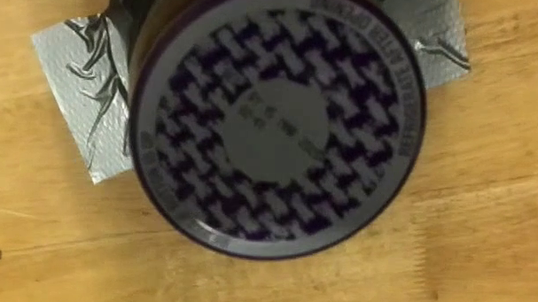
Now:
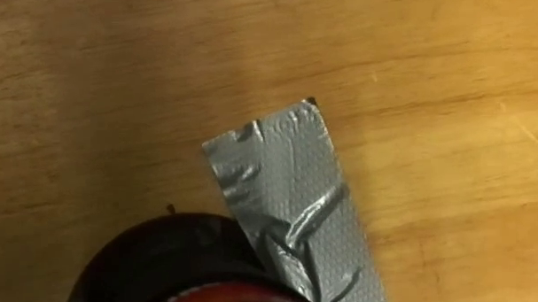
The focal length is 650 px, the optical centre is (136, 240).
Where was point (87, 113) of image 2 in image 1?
out of view
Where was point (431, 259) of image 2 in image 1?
out of view
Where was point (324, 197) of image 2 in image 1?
out of view
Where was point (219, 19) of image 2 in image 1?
out of view
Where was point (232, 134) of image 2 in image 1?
out of view
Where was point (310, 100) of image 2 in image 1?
out of view
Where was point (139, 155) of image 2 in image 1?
out of view
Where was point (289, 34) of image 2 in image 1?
out of view
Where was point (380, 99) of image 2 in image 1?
out of view
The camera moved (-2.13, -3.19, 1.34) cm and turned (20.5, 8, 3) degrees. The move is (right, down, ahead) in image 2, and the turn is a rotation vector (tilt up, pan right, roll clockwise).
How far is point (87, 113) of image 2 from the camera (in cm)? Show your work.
Same point in image 1: out of view, so can't triangulate
Estimated depth ~ 25.5 cm
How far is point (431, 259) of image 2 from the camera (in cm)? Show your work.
Same point in image 1: out of view, so can't triangulate
Estimated depth ~ 27.5 cm
